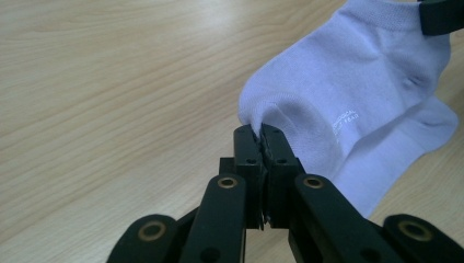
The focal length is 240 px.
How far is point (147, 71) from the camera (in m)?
0.21
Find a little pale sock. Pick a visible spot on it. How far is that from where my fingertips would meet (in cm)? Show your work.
Where the fingertips would meet: pixel (252, 147), depth ≈ 11.4 cm
Little pale sock: pixel (358, 71), depth ≈ 15.8 cm
Ahead = object depth − fingertip depth = 15.8 − 11.4 = 4.4 cm
Right of the fingertips ≈ 7.5 cm
Down from the fingertips ≈ -4.8 cm
Straight-line distance = √(ahead² + right² + down²) = √(4.4² + 7.5² + (-4.8)²) = 9.9 cm
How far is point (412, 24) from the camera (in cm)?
14.5
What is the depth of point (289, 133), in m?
0.12
